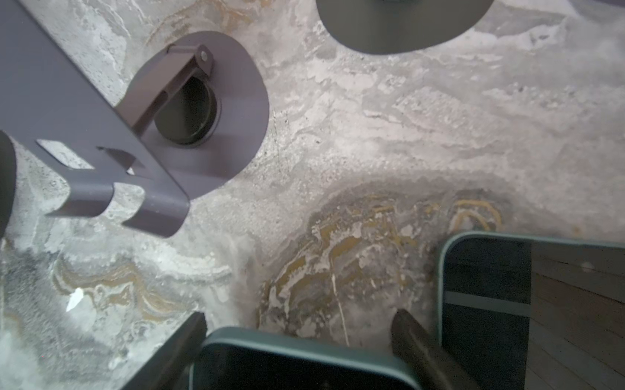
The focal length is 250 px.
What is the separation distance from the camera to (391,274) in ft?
0.34

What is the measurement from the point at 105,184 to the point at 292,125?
0.269ft

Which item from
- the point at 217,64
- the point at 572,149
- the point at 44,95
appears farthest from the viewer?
the point at 217,64

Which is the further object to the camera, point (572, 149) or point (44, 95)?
point (572, 149)

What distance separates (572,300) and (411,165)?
0.07 m

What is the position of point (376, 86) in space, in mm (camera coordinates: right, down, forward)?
(29, -47, 114)

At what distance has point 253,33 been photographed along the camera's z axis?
12.7cm

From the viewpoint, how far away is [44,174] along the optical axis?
0.459ft

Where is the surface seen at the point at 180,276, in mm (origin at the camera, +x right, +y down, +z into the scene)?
(-64, 36, 120)

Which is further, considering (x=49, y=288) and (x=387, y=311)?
(x=49, y=288)

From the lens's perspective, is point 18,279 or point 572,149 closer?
point 572,149

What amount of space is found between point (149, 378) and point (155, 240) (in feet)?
0.24

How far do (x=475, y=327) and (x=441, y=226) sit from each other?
3.4 centimetres

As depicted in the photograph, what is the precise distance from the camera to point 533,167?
0.10 meters

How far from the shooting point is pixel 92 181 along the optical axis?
96 millimetres

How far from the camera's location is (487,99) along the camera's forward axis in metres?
0.11

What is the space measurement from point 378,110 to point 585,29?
0.278ft

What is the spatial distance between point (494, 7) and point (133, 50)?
188mm

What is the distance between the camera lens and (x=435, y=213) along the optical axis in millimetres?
105

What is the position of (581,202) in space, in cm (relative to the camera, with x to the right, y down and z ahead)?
(10.0, 0.2, 9.8)

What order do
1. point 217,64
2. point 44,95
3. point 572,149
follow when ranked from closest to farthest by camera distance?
1. point 44,95
2. point 572,149
3. point 217,64

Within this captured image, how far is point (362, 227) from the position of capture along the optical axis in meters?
0.11

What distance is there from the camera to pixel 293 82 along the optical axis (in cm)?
12.1
